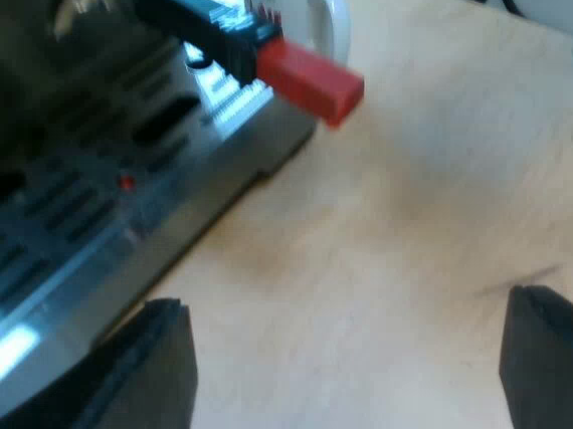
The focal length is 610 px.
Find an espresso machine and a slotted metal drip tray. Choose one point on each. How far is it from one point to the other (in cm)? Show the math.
Espresso machine: pixel (139, 122), depth ≈ 38.4 cm
Slotted metal drip tray: pixel (131, 160), depth ≈ 36.1 cm
Gap across the image ≈ 2.6 cm
Depth gap = 38.4 − 36.1 = 2.3 cm
Distance = √(gap across the image² + depth gap²) = √(2.6² + 2.3²) = 3.5 cm
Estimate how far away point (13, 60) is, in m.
0.361
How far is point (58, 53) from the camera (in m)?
0.388
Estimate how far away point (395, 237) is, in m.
0.411
